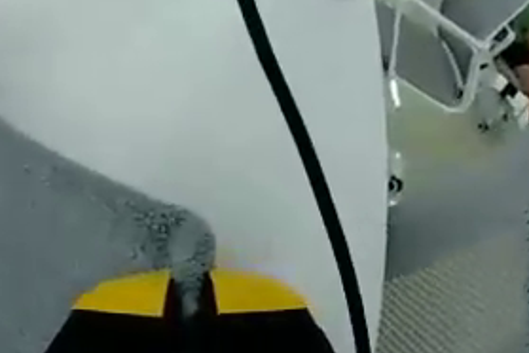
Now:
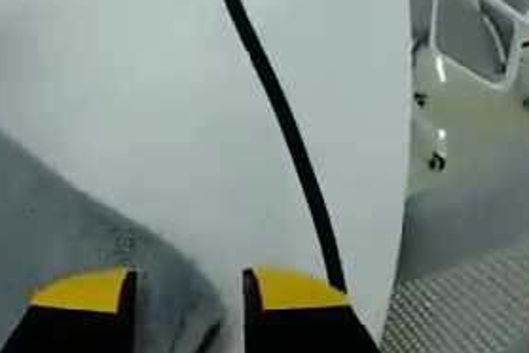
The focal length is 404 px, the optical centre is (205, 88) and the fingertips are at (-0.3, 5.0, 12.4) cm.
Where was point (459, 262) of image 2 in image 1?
[428, 270]
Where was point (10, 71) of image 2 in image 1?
[0, 76]
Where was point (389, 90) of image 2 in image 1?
[364, 115]
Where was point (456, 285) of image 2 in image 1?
[426, 292]
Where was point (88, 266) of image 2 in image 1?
[127, 266]
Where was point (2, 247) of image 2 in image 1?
[29, 251]
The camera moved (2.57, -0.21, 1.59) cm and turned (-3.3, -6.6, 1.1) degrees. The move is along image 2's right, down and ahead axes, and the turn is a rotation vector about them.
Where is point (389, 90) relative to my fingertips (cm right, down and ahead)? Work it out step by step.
In image 1: (364, 115)
Lens distortion: too large to triangulate
Depth by eye ≈ 26.5 cm
Right of the camera ≈ 13.1 cm
Down from the camera ≈ 0.2 cm
From the fingertips = (right, down, depth) - fingertips = (13.1, 0.2, 26.5) - (-0.3, 5.0, 12.4) = (13.4, -4.8, 14.1) cm
Would the fingertips close on that exact spot? no
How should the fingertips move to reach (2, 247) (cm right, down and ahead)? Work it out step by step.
In image 1: (29, 251)
Lens distortion: too large to triangulate
Depth by eye ≈ 13.3 cm
Right of the camera ≈ -7.8 cm
Down from the camera ≈ 6.2 cm
From the fingertips = (right, down, depth) - fingertips = (-7.8, 6.2, 13.3) - (-0.3, 5.0, 12.4) = (-7.5, 1.2, 0.9) cm
Would the fingertips close on that exact spot? no
